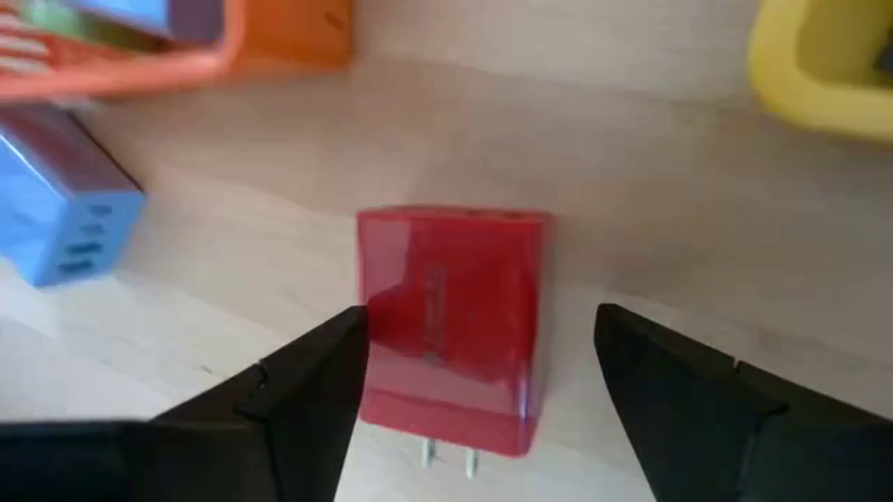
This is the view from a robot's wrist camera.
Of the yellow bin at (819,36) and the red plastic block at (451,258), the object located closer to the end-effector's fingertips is the red plastic block.
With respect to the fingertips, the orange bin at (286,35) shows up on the left side of the frame.
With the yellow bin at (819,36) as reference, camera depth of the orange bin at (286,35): farther.
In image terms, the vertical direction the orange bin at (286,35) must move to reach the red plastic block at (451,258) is down.
